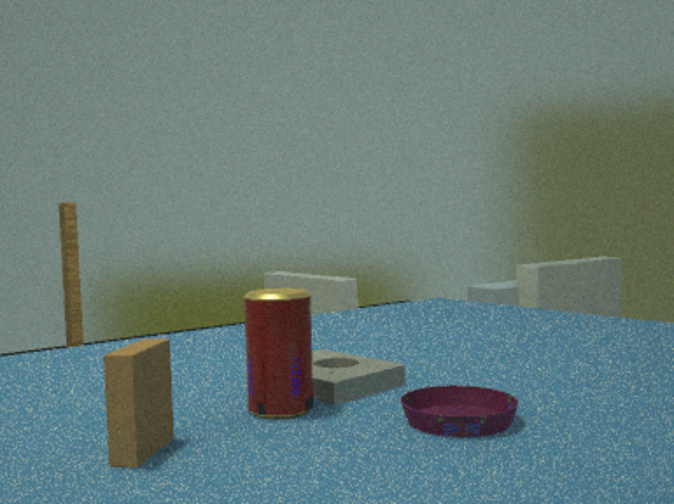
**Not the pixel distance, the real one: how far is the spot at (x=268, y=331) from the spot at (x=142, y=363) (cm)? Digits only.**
14

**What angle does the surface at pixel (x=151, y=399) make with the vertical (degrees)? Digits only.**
0

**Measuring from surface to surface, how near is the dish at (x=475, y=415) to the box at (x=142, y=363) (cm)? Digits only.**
21

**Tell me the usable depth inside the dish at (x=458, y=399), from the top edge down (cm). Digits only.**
2

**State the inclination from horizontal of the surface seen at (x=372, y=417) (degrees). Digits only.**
0

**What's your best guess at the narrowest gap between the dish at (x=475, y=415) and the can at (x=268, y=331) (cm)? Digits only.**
9

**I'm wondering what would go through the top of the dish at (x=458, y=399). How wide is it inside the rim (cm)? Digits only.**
11

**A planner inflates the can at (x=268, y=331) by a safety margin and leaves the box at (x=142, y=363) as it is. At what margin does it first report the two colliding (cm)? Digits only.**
9

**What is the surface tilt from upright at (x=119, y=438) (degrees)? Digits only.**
0

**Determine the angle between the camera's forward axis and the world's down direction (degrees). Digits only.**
87

